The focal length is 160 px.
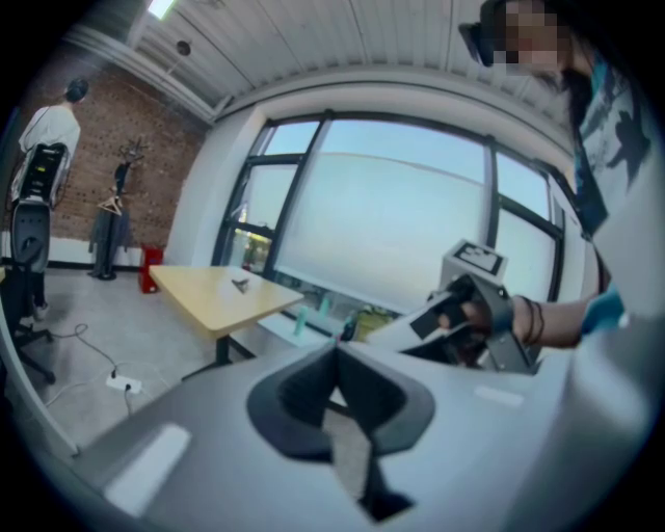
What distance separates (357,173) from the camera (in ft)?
4.38

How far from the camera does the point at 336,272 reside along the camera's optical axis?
4.435 feet

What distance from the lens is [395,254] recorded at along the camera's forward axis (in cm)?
121.5

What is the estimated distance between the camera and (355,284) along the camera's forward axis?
129.7 cm

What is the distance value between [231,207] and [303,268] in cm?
133.5

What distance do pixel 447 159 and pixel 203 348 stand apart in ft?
8.97

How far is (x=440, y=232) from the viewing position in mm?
1117

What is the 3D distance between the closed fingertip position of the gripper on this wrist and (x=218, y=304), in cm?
59.2

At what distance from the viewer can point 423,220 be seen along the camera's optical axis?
1158 millimetres

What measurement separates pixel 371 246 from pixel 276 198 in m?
1.20

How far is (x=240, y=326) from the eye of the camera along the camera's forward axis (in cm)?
46.0

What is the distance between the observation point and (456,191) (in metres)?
1.08

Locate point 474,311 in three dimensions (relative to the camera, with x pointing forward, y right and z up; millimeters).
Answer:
(111, 125, -40)

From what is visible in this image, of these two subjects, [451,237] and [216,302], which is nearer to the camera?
[216,302]

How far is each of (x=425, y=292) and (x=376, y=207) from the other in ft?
2.67

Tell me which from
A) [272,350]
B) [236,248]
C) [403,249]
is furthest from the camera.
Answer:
[236,248]

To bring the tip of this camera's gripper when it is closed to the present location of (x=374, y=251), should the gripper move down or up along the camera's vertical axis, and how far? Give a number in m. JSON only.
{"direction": "up", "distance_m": 0.175}

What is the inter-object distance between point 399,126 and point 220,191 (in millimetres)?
2173

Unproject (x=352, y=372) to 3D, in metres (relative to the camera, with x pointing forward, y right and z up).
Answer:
(0.079, 0.010, -0.061)

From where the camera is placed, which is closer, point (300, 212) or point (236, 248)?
point (300, 212)

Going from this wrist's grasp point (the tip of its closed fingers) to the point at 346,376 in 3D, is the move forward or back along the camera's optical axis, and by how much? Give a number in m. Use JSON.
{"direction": "back", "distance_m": 0.027}

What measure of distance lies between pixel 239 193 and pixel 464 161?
2575 millimetres

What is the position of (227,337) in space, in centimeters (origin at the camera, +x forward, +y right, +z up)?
(73.6, -60.5, -39.8)

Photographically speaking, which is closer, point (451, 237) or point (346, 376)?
point (346, 376)

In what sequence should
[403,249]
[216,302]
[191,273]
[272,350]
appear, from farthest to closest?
[403,249]
[272,350]
[191,273]
[216,302]

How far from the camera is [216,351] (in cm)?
72.0

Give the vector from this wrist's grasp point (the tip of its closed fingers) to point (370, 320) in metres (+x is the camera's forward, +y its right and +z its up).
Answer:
(0.860, 0.223, -0.296)
